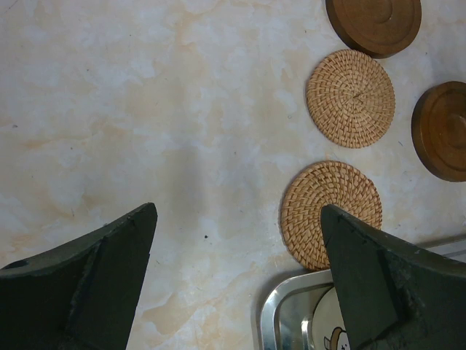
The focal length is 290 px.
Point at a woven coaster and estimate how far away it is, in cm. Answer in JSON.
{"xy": [350, 94], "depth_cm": 27.7}
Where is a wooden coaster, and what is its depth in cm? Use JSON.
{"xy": [379, 28], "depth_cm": 28.9}
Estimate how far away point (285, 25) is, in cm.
27.0
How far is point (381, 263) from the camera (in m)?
0.086
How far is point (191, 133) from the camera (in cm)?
24.1
